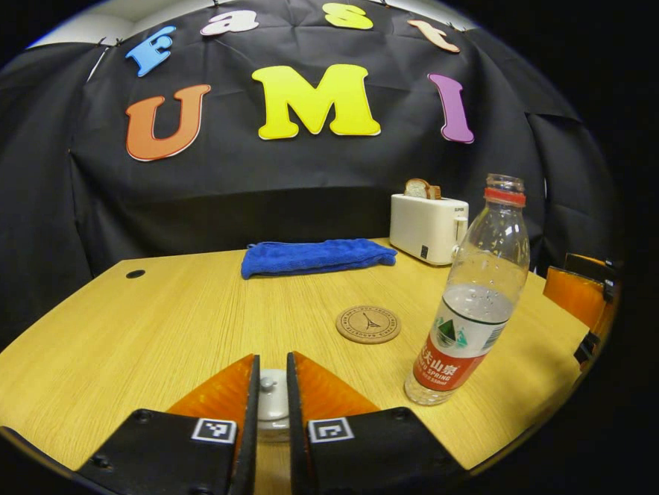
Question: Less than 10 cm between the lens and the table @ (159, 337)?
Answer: nope

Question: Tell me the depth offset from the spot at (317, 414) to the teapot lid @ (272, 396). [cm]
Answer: about 2.6 cm

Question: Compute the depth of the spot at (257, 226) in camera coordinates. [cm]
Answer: about 62.6 cm

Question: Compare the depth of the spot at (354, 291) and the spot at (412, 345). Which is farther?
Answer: the spot at (354, 291)

